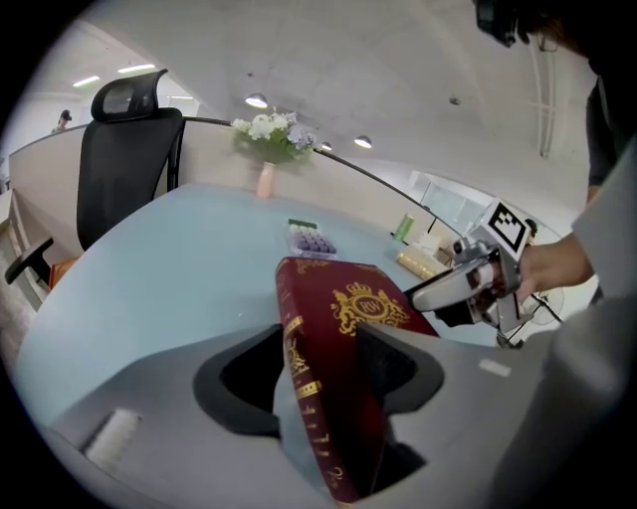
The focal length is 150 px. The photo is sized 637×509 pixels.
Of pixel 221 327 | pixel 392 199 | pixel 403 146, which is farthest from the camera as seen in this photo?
pixel 403 146

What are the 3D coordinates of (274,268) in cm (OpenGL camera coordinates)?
(-7.1, -2.6, -21.8)

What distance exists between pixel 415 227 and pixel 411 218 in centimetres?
57.7

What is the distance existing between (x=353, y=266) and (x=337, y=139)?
271.07 inches

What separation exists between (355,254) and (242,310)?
0.977 ft

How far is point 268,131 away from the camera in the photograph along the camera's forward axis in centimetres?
36.9

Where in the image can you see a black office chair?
[123, 159]

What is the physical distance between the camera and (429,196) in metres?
4.444

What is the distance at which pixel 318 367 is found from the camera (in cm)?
8.3

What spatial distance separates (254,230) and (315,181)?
1.515 ft

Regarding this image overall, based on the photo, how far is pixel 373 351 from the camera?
73 millimetres

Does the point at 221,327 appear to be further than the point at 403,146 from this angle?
No

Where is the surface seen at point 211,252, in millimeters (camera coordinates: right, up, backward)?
(-163, 0, -193)

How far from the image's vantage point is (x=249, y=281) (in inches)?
7.00

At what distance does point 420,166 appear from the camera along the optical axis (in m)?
3.286

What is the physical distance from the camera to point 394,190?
0.856 metres

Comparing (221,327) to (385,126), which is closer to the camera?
(221,327)

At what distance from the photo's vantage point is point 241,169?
50.5 cm
